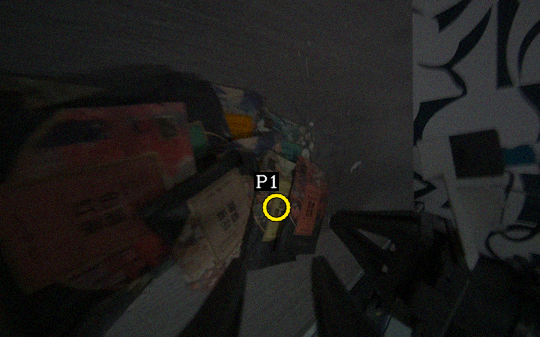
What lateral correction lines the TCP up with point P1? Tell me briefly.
I'd say 3 mm to the right.
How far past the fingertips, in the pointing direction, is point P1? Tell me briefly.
63 mm ahead.
